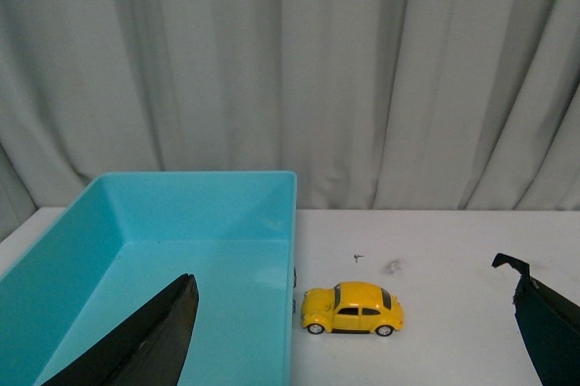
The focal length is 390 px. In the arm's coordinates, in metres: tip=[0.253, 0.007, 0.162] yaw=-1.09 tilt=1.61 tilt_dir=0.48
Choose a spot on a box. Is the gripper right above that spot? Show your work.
Box: pixel (197, 249)
Where the gripper would land: below the image
Offset right in the image ≈ -0.152 m
Offset up in the image ≈ 0.335 m
Image right, in the arm's axes = (cos(yaw), sin(yaw)) = (cos(-1.09), sin(-1.09)) = (0.462, -0.887)
Image up, in the arm's axes = (-sin(yaw), cos(yaw)) = (0.887, 0.462)
Move = offset right × image right + offset up × image up = -0.152 × (0.462, -0.887) + 0.335 × (0.887, 0.462) = (0.227, 0.290) m
New position = tip + move = (0.253, 0.007) + (0.227, 0.290) = (0.480, 0.297) m
Distance to move = √(0.227² + 0.290²) = 0.368 m
Lined up (within 0.02 m)? 0.368 ≥ 0.02, so no
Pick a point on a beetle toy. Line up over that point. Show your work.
Beetle toy: pixel (352, 310)
Where the gripper would land: below the image
Offset right in the image ≈ 0.035 m
Offset up in the image ≈ 0.207 m
Image right, in the arm's axes = (cos(yaw), sin(yaw)) = (cos(-1.09), sin(-1.09)) = (0.462, -0.887)
Image up, in the arm's axes = (-sin(yaw), cos(yaw)) = (0.887, 0.462)
Move = offset right × image right + offset up × image up = 0.035 × (0.462, -0.887) + 0.207 × (0.887, 0.462) = (0.200, 0.065) m
New position = tip + move = (0.253, 0.007) + (0.200, 0.065) = (0.453, 0.072) m
Distance to move = √(0.200² + 0.065²) = 0.210 m
Lined up to begin with (within 0.02 m)? 0.210 ≥ 0.02, so no
